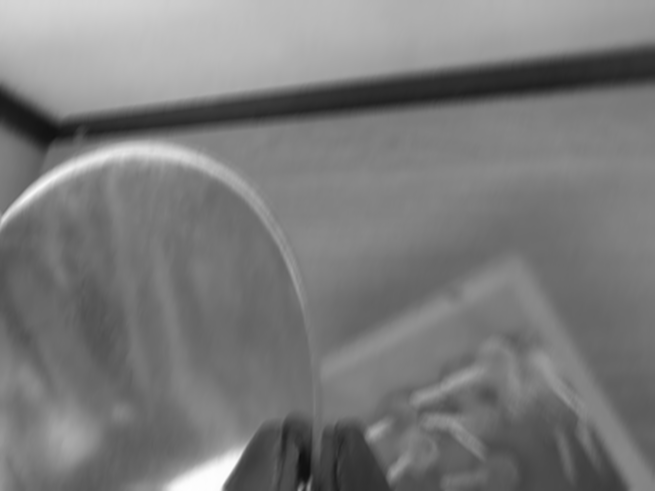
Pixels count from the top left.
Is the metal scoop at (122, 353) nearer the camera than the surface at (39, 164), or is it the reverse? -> The metal scoop at (122, 353).
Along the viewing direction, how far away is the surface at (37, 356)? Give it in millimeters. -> 125 millimetres.
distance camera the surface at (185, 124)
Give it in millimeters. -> 579 millimetres.
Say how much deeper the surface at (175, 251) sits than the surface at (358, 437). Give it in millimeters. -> 22 millimetres.
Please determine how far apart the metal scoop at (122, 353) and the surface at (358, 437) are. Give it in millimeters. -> 53 millimetres.
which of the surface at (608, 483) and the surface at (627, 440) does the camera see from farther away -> The surface at (608, 483).
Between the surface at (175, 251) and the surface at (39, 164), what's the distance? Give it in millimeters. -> 674 millimetres.
